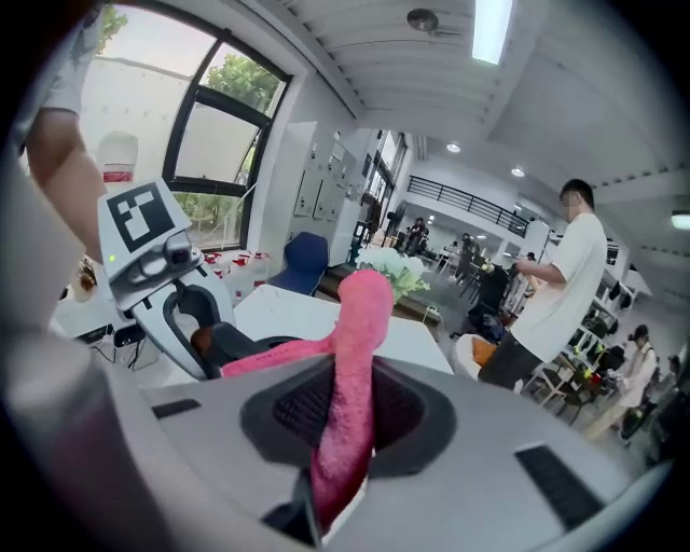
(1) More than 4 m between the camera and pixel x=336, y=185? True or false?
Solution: False.
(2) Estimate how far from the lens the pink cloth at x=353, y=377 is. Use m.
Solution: Maybe 0.09 m.
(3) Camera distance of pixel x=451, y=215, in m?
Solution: I'd estimate 4.53 m.
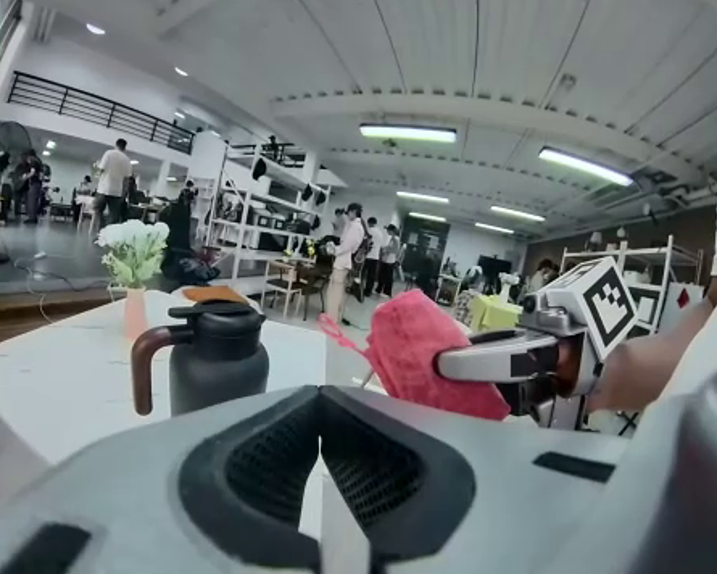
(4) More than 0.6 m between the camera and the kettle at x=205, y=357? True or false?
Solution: False.
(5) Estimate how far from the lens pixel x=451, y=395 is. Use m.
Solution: Maybe 0.21 m.
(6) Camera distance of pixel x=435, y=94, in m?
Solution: I'd estimate 2.24 m.
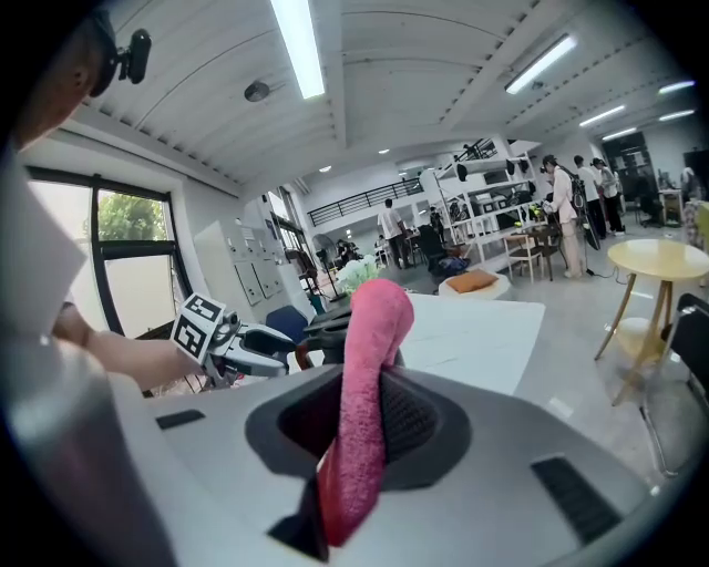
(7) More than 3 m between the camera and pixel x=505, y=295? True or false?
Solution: False.
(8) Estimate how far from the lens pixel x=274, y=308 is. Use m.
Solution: Maybe 1.83 m.
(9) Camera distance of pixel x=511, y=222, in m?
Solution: I'd estimate 4.38 m.
